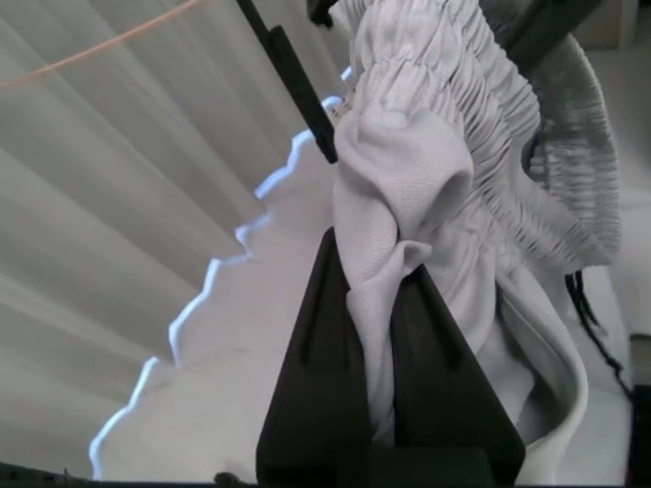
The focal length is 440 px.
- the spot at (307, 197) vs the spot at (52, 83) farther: The spot at (307, 197).
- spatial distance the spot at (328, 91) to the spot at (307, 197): 1.6 feet.
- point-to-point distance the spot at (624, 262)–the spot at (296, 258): 2.9 feet.
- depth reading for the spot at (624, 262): 3.4 feet.
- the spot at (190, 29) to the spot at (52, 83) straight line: 1.4 feet.
